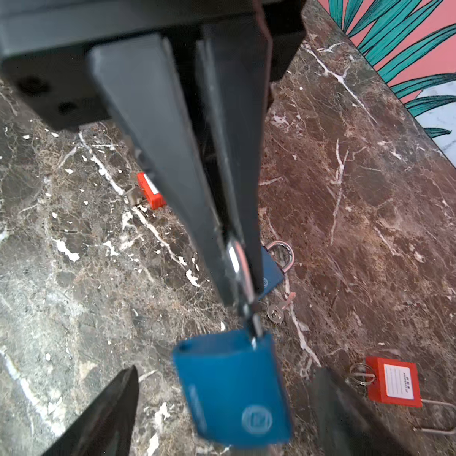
1. Answer with one object name: which is closer to the gripper's fingertips, the blue padlock at x=231, y=382 or the white label at x=399, y=385?
Options: the white label | the blue padlock
the blue padlock
2. which way from the lock at x=274, y=273 are the jaws in the image, right or left?
Options: right | left
left
3. Which way does the lock at x=274, y=273 have to go in the picture to reach the white label at x=399, y=385? Up or down?
Options: up | down
down
4. Destination is the lock at x=274, y=273. Moving the blue padlock at x=231, y=382 there: closer to the camera or farther from the camera?
Options: farther | closer
farther
